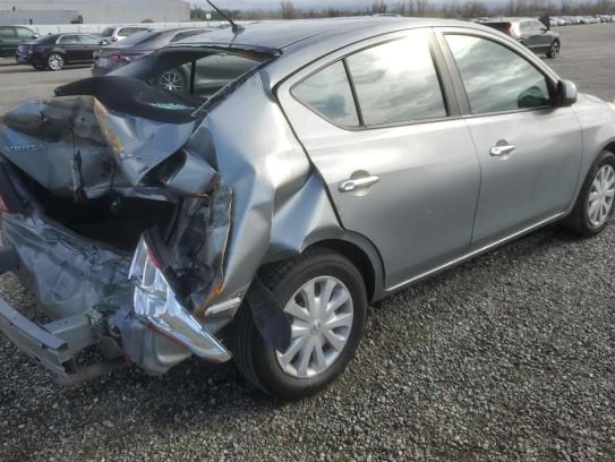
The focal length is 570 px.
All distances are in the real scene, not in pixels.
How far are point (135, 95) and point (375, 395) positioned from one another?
1865mm

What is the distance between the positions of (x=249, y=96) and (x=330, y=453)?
156 centimetres

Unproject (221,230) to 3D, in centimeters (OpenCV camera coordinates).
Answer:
(-33, 0, 221)

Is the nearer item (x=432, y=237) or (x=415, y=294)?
(x=432, y=237)

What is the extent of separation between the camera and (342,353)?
2.85 m

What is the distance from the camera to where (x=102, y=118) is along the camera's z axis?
2.40 m

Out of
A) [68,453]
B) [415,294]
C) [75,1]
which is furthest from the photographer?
[75,1]

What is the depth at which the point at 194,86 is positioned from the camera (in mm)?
3448

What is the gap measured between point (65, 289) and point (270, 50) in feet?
4.99

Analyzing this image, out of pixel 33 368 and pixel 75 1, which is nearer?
pixel 33 368

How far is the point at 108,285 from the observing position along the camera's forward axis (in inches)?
104

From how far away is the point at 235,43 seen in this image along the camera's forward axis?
10.2 ft

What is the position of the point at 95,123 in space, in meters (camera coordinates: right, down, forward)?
(-0.96, -0.49, 2.59)

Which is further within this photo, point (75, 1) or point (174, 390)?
point (75, 1)

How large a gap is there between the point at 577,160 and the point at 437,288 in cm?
136

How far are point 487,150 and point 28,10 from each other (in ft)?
235

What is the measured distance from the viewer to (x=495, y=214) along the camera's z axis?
3479 millimetres

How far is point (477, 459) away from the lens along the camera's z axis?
2397mm

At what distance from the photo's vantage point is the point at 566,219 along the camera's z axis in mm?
4416

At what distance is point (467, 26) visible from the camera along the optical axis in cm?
347

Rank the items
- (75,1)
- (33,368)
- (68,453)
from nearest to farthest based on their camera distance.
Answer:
1. (68,453)
2. (33,368)
3. (75,1)

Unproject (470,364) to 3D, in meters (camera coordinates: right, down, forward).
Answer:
(0.85, 0.69, 3.03)

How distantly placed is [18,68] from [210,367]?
2413 cm
